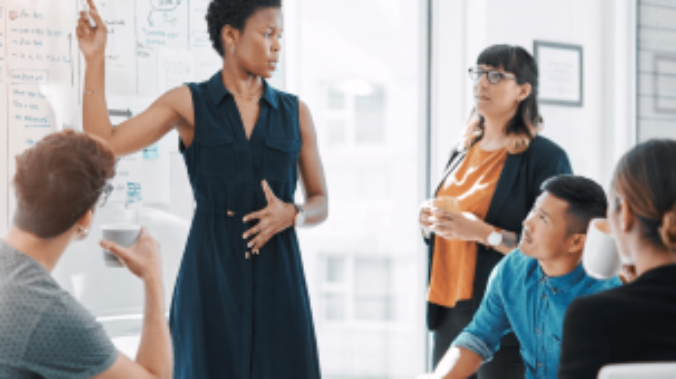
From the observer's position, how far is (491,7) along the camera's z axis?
16.0 feet

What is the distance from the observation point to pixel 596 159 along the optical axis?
5.53 metres

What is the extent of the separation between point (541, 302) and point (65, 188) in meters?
1.08

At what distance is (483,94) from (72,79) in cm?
114

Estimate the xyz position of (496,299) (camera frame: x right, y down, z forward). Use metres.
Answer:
(0.35, 0.25, 2.81)

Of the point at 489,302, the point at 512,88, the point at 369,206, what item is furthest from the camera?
the point at 369,206

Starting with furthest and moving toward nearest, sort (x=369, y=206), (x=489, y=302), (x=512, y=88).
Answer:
(x=369, y=206)
(x=512, y=88)
(x=489, y=302)

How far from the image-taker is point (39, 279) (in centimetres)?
212

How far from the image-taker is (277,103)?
3081mm

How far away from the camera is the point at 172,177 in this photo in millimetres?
3350

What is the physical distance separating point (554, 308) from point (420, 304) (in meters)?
2.24

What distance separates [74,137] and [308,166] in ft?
3.38

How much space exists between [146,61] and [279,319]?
0.80 metres

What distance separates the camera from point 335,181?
4.79 m

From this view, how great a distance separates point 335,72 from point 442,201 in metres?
1.39

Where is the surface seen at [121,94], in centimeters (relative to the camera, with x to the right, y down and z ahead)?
(-56, -25, 318)

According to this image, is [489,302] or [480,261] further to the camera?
[480,261]

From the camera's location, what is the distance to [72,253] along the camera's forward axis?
3074 millimetres

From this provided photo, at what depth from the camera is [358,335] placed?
15.7ft

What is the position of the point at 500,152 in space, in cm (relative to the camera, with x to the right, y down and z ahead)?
(45, -10, 352)

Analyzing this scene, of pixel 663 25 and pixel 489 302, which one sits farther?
pixel 663 25

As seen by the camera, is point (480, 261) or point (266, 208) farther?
point (480, 261)

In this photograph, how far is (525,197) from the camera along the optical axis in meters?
3.45
